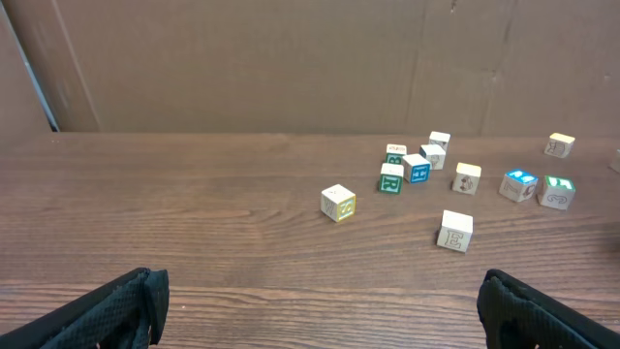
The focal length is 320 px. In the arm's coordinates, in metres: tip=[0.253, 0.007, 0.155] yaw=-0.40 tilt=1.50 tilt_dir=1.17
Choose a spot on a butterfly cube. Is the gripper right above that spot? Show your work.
Butterfly cube: pixel (556, 195)
Spot straight below the gripper: below the picture
Error right in the picture ≈ 0.319 m
Error up in the picture ≈ 0.271 m
Picture right, in the arm's axes = (cos(yaw), sin(yaw)) = (cos(-0.40), sin(-0.40)) = (0.921, -0.389)
Picture up, in the arm's axes = (-sin(yaw), cos(yaw)) = (0.389, 0.921)
Move = error right · picture right + error up · picture up = 0.319 · (0.921, -0.389) + 0.271 · (0.389, 0.921) = (0.399, 0.126) m
Target = tip + move = (0.253, 0.007) + (0.399, 0.126) = (0.652, 0.133) m
Distance to move = √(0.399² + 0.126²) = 0.418 m
Lined up (within 0.02 m)? 0.418 ≥ 0.02, so no
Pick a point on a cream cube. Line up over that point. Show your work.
Cream cube: pixel (466, 182)
Spot straight below the gripper: below the picture
Error right in the picture ≈ 0.217 m
Error up in the picture ≈ 0.304 m
Picture right, in the arm's axes = (cos(yaw), sin(yaw)) = (cos(-0.40), sin(-0.40)) = (0.921, -0.389)
Picture up, in the arm's axes = (-sin(yaw), cos(yaw)) = (0.389, 0.921)
Move = error right · picture right + error up · picture up = 0.217 · (0.921, -0.389) + 0.304 · (0.389, 0.921) = (0.318, 0.196) m
Target = tip + move = (0.253, 0.007) + (0.318, 0.196) = (0.571, 0.203) m
Distance to move = √(0.318² + 0.196²) = 0.374 m
Lined up before moving (within 0.02 m)? 0.374 ≥ 0.02, so no
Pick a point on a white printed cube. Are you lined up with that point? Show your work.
White printed cube: pixel (457, 222)
Spot straight below the gripper: below the picture
Error right in the picture ≈ 0.160 m
Error up in the picture ≈ 0.201 m
Picture right, in the arm's axes = (cos(yaw), sin(yaw)) = (cos(-0.40), sin(-0.40)) = (0.921, -0.389)
Picture up, in the arm's axes = (-sin(yaw), cos(yaw)) = (0.389, 0.921)
Move = error right · picture right + error up · picture up = 0.160 · (0.921, -0.389) + 0.201 · (0.389, 0.921) = (0.226, 0.123) m
Target = tip + move = (0.253, 0.007) + (0.226, 0.123) = (0.479, 0.130) m
Distance to move = √(0.226² + 0.123²) = 0.257 m
Lined up (within 0.02 m)? 0.257 ≥ 0.02, so no
